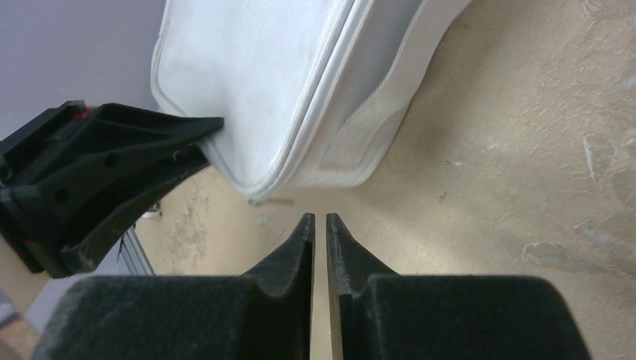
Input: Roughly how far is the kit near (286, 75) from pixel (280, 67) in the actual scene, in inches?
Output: 0.3 inches.
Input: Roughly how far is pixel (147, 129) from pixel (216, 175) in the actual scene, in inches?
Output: 7.3 inches.
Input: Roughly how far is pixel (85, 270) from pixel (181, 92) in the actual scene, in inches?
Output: 5.9 inches.
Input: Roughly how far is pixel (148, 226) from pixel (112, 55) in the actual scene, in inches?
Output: 10.9 inches.
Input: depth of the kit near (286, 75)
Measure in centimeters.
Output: 17.2 centimeters.
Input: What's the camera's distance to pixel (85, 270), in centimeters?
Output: 17.8 centimeters.
